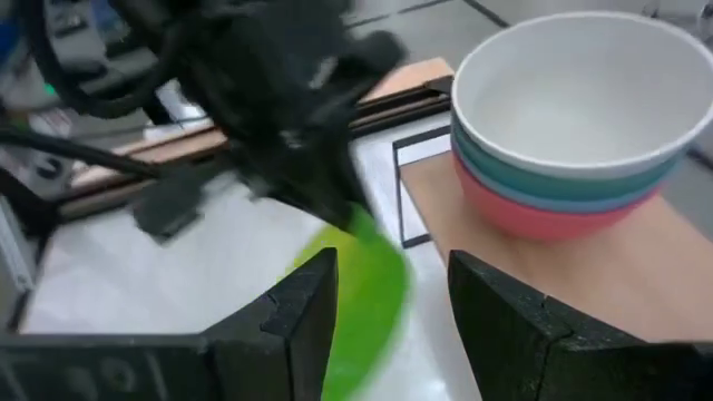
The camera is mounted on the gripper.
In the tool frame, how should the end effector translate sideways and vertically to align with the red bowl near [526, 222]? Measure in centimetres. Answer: 10.6 cm right / 4.7 cm down
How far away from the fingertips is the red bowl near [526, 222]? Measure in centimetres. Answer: ~17.9 cm
